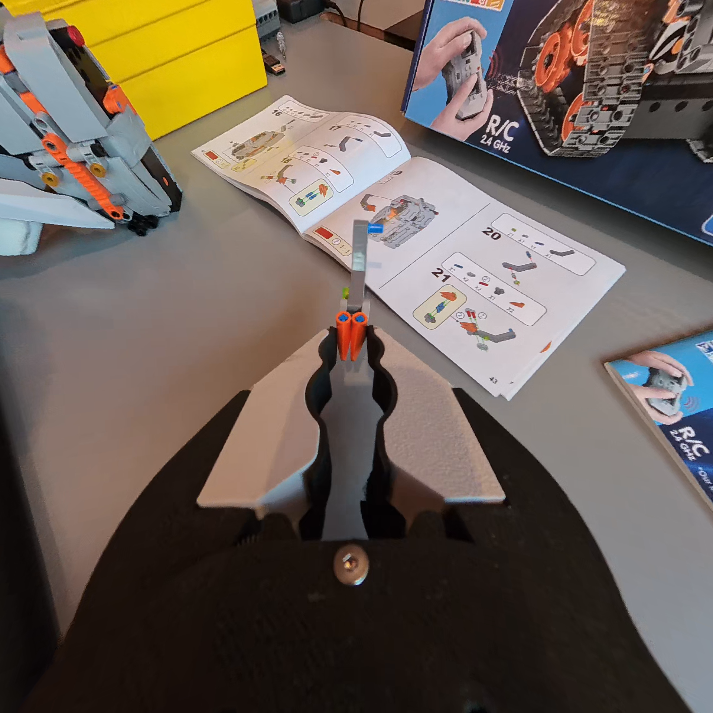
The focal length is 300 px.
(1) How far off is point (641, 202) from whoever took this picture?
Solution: around 177 mm
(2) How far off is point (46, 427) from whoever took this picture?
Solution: around 184 mm
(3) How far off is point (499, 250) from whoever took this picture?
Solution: around 207 mm
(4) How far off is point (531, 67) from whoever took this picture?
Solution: around 186 mm
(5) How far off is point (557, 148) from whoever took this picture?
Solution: around 193 mm
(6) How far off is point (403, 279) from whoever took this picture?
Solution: around 201 mm
